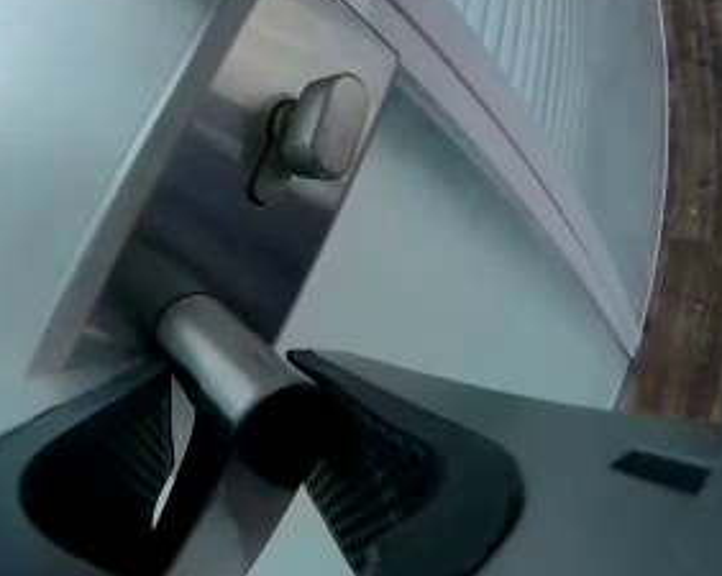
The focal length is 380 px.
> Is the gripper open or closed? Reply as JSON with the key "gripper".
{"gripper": "open"}
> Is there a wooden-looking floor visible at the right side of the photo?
Yes, there is.
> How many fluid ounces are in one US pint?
One US pint is 16 US fluid ounces.
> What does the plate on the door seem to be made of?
Brushed metal, likely steel.
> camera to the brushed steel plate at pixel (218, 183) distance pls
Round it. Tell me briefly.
Close to 10 cm.
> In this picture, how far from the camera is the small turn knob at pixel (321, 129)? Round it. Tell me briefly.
Roughly 10 cm from the viewpoint.
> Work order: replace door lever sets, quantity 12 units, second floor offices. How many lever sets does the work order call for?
12 units
